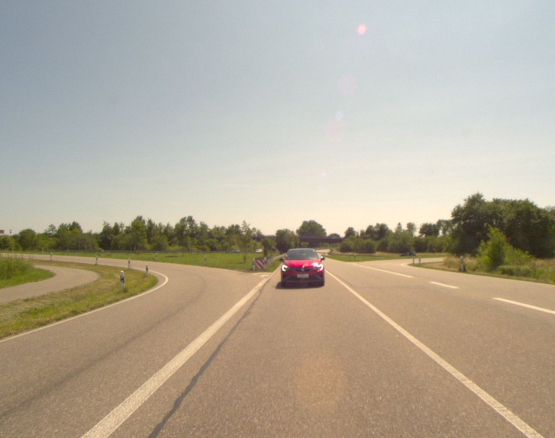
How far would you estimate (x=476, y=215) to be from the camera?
46667mm

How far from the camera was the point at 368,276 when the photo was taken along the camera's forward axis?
2115 cm

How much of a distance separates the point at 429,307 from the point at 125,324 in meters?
7.70

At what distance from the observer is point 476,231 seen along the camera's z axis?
4630 centimetres

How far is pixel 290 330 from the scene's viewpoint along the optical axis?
8110 millimetres

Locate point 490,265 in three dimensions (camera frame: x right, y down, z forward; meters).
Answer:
(17.57, 3.83, 31.52)

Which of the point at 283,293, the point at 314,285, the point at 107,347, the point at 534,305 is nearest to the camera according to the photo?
the point at 107,347

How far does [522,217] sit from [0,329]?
153 feet

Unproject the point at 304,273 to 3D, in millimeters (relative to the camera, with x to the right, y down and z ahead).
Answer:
(1265, 2464, 17631)

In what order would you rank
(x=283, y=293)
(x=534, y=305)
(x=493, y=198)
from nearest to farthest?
(x=534, y=305), (x=283, y=293), (x=493, y=198)

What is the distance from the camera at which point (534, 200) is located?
43053 mm

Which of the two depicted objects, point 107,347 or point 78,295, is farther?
point 78,295

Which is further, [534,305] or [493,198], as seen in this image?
[493,198]

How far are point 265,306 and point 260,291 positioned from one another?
404 centimetres

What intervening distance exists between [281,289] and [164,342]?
9.13 metres

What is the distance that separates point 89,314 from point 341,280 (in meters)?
11.3

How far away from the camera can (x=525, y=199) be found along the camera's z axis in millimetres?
43346

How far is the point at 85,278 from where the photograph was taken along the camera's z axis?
89.0ft

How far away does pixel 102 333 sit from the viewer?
8.71 metres

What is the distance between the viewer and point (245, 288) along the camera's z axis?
56.3 feet

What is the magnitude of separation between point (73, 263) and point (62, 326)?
40557mm

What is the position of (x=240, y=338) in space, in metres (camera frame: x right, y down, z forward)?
(-0.70, 2.33, 7.65)
